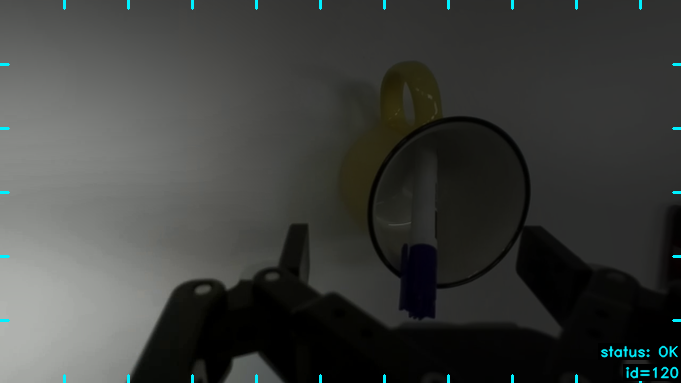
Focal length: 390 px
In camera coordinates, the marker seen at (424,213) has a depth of 8.9 in.
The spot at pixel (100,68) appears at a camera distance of 9.1 in.
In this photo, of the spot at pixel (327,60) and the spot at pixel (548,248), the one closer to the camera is the spot at pixel (548,248).
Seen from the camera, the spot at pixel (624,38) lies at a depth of 12.2 in.
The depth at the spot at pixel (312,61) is 10.2 in.
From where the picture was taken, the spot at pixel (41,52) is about 8.8 in away.
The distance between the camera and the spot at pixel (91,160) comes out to 9.5 in.
